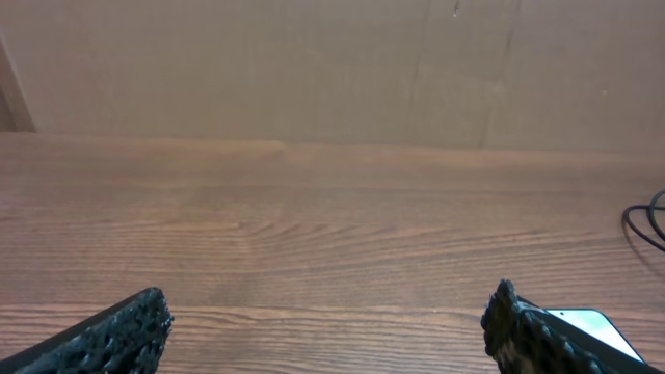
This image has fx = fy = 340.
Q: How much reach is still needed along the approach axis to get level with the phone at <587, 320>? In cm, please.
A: around 13.7 centimetres
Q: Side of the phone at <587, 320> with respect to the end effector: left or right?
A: right
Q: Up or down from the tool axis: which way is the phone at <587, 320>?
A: down
